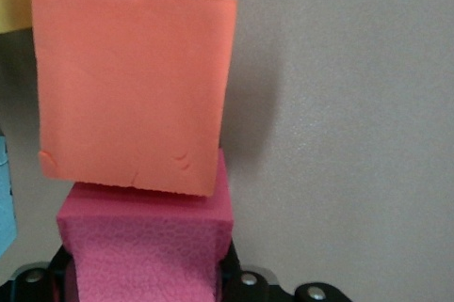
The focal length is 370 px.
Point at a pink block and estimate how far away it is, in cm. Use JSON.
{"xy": [147, 249], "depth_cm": 12.6}
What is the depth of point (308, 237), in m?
0.182
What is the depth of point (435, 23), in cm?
14.5
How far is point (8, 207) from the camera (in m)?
0.194
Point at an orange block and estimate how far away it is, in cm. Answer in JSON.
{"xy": [132, 64], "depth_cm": 10.4}
